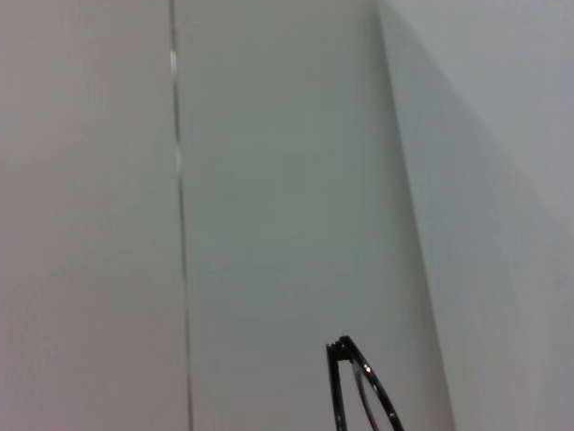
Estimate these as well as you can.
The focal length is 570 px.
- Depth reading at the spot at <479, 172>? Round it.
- 74cm.
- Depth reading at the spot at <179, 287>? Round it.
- 77cm.
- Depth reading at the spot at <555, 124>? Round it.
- 61cm.
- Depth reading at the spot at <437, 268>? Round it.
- 84cm.
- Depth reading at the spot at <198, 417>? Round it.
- 74cm.
